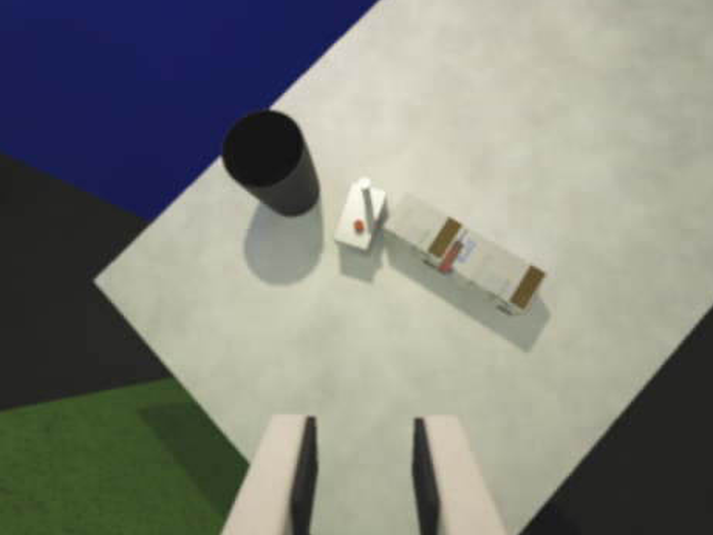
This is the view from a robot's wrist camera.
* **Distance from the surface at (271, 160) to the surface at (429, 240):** 21cm
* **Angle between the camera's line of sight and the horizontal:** 78°
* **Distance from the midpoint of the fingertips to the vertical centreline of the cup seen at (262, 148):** 22cm
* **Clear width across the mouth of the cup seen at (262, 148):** 8cm
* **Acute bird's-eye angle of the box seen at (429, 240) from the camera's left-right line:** 34°
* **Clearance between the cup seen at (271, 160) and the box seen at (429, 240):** 9cm
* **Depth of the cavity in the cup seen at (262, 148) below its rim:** 10cm
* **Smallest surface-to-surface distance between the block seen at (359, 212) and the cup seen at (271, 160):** 4cm
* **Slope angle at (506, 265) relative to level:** 0°
